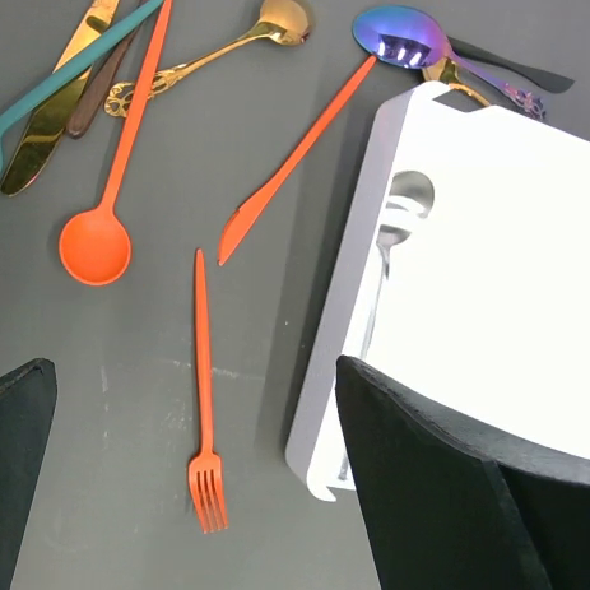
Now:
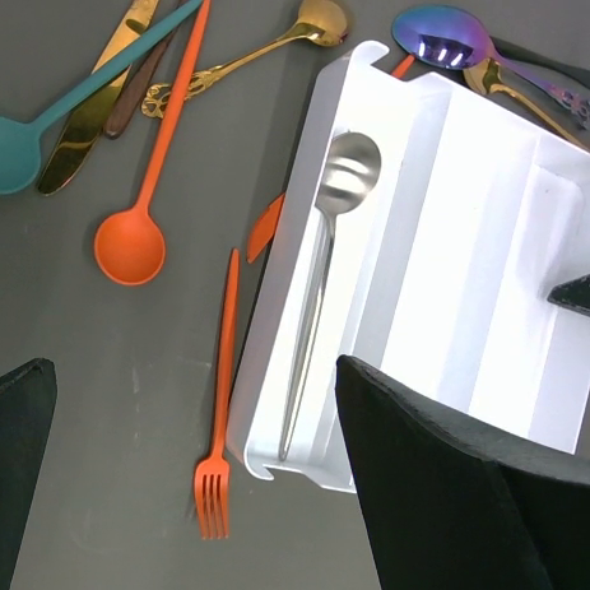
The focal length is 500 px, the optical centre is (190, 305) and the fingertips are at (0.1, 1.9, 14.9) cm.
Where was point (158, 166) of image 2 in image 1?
[123, 165]
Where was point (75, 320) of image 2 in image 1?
[43, 321]
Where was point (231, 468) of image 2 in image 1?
[223, 462]
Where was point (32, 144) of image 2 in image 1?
out of view
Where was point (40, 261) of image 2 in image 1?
[4, 262]
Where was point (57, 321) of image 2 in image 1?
[24, 322]
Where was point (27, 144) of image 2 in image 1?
out of view
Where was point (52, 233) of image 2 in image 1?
[16, 234]
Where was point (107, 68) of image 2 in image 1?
[69, 67]
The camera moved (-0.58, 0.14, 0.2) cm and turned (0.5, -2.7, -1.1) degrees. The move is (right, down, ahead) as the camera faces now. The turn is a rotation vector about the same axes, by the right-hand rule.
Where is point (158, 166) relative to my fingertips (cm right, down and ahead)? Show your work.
Match in image 1: (123, 165)
Lens distortion: small
With the camera's turn undone = (123, 165) rotated by (-0.5, 2.7, 1.1) degrees = (150, 169)
Shift in x = 150 - 158 = -8 px, too small to triangulate
Depth by eye ~ 29.5 cm
Right of the camera = (x - centre x) * depth / focal length = (158 - 190) * 29.5 / 500 = -1.9 cm
Down from the camera = (y - centre y) * depth / focal length = (166 - 305) * 29.5 / 500 = -8.2 cm
From the fingertips = (right, down, depth) - fingertips = (-1.9, -8.2, 29.5) - (0.1, 1.9, 14.9) = (-2.0, -10.1, 14.6) cm
If I closed now, would that point be between the fingertips? no
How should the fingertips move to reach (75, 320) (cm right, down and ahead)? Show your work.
Match in image 1: (43, 321)
Lens distortion: small
With the camera's turn undone = (43, 321) rotated by (-0.5, 2.7, 1.1) degrees = (68, 323)
Shift in x = 68 - 75 = -7 px, too small to triangulate
Depth by eye ~ 28.9 cm
Right of the camera = (x - centre x) * depth / focal length = (75 - 190) * 28.9 / 500 = -6.6 cm
Down from the camera = (y - centre y) * depth / focal length = (320 - 305) * 28.9 / 500 = 0.9 cm
From the fingertips = (right, down, depth) - fingertips = (-6.6, 0.9, 28.9) - (0.1, 1.9, 14.9) = (-6.7, -1.0, 14.0) cm
If I closed now, would that point be between the fingertips? no
